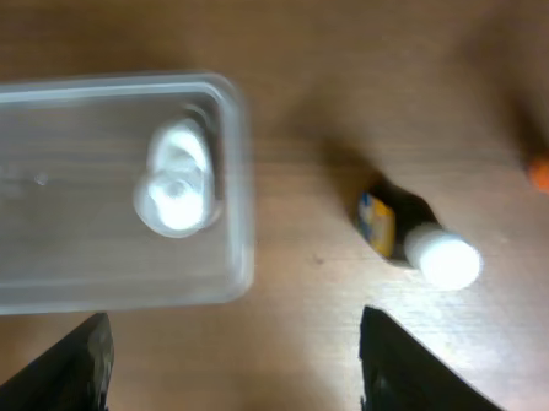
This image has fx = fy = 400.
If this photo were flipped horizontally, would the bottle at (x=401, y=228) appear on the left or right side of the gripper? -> left
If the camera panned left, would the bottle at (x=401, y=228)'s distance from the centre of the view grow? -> yes
